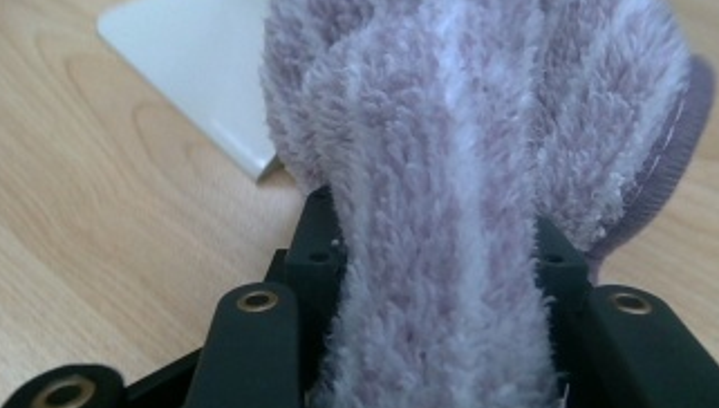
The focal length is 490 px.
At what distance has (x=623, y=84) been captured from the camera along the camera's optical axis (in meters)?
0.096

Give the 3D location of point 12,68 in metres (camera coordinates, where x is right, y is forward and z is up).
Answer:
(-0.102, 0.147, 0.040)

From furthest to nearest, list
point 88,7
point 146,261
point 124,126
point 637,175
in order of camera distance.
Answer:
point 88,7, point 124,126, point 146,261, point 637,175

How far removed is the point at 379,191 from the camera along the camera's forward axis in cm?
7.7

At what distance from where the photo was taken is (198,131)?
0.467 ft

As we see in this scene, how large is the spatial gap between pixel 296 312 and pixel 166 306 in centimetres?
5.7

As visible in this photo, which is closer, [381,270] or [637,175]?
[381,270]

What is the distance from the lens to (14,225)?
12.0cm

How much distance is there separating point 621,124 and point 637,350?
0.053 metres

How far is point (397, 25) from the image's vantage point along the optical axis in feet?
0.277

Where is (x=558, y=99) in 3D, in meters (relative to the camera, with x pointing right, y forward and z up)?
(0.041, 0.098, 0.021)

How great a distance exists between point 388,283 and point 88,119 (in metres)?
0.112

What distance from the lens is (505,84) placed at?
8.3 cm

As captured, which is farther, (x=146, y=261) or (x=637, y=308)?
(x=146, y=261)

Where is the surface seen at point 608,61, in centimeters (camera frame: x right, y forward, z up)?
(5.0, 9.6, 2.9)

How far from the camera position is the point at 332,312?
0.077 meters

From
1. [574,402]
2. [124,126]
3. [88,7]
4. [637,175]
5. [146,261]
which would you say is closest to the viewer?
[574,402]

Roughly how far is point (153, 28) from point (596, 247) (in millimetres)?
150

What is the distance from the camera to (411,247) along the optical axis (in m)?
0.072

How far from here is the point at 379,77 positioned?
0.081m

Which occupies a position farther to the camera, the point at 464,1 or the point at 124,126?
the point at 124,126

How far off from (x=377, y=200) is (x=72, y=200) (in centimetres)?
9.0

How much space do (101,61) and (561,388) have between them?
15.4cm
